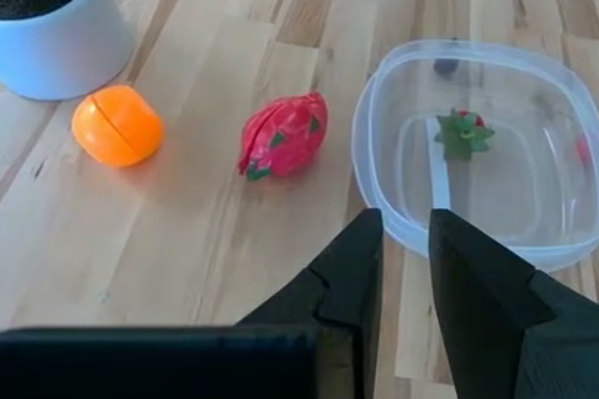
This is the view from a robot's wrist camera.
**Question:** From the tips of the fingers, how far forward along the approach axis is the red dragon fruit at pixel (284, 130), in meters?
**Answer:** 0.192 m

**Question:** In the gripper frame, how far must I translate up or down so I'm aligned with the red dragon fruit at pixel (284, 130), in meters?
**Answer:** down by 0.034 m

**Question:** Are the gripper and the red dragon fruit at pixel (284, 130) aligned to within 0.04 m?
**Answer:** no

